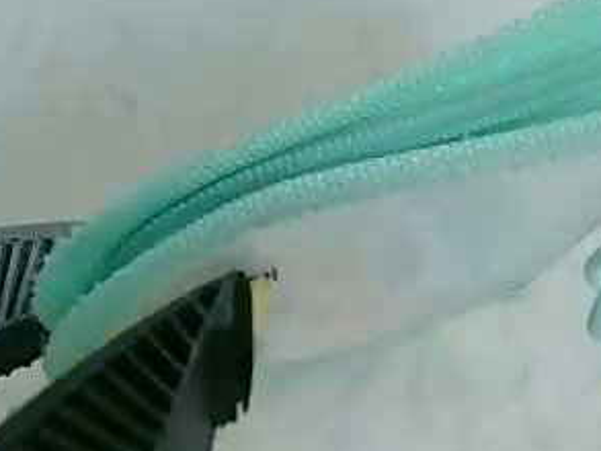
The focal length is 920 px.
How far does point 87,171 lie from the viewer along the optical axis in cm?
38.4

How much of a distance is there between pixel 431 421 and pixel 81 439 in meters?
0.244

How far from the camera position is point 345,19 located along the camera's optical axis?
0.383 meters

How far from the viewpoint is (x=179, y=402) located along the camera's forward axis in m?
0.109

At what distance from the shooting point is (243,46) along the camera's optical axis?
0.388 m

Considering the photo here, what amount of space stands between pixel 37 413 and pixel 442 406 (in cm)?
24.6

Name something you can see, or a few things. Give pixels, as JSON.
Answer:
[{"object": "translucent white pouch", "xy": [468, 152]}]

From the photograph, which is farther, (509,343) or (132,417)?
(509,343)

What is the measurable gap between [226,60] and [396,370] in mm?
147

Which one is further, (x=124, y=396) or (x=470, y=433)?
(x=470, y=433)

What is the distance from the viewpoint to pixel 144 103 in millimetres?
389

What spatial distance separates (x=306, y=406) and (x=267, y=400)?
0.015 metres

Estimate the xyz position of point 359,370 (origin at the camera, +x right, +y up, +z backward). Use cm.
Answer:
(2.2, -5.2, -33.9)

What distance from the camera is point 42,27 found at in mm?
409

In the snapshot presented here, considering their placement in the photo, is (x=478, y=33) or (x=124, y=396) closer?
(x=124, y=396)

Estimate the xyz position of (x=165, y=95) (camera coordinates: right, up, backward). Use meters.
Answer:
(-0.057, 0.055, -0.388)

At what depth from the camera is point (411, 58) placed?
372 millimetres

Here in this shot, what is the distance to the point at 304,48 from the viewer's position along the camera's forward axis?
1.255ft
